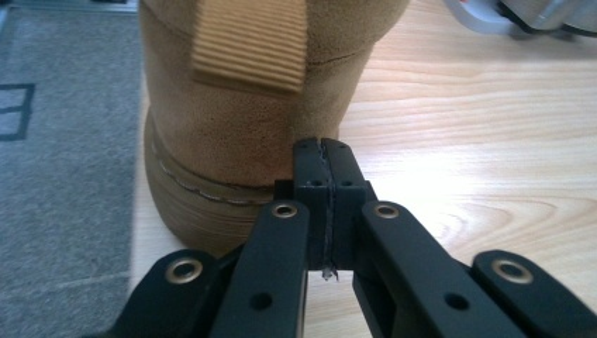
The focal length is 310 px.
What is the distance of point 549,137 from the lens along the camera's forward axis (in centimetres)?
24.3

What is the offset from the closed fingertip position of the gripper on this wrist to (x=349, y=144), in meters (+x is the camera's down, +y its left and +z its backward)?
(-0.011, -0.029, -0.090)

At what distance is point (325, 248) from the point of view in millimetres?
86

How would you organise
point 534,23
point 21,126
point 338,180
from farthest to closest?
point 21,126, point 534,23, point 338,180

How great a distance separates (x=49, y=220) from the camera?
71.6 centimetres

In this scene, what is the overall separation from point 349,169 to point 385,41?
0.21m

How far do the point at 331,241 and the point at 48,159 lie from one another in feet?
3.15

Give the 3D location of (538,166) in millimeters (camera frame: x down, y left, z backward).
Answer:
(-2, -177, -223)

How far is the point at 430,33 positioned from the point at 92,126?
90.9cm

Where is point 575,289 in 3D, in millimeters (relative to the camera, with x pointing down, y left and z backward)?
(70, -162, -178)

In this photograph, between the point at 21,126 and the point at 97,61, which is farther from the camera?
the point at 97,61

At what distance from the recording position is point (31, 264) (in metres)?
0.67

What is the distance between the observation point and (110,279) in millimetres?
682

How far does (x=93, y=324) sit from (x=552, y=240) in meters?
0.79

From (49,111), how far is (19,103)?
0.08 meters

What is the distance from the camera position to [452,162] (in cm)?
20.8

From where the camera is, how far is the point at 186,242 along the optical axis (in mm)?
145

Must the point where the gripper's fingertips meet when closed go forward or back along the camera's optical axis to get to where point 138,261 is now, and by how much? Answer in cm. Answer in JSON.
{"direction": "forward", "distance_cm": 3.2}

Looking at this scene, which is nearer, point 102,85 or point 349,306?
point 349,306

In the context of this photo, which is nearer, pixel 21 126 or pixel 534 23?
pixel 534 23

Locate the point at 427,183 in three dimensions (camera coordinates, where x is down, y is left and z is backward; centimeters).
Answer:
(0.9, -8.2, -19.5)

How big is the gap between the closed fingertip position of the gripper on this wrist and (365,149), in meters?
0.10

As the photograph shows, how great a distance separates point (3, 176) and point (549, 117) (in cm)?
105.6

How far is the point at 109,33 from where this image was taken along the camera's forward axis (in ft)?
3.40

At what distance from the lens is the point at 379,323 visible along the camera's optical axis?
7.0 centimetres

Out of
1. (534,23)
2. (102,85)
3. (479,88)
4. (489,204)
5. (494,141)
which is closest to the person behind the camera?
(489,204)

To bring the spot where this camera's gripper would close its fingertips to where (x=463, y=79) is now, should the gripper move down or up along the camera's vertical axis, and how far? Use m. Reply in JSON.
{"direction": "up", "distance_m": 0.072}
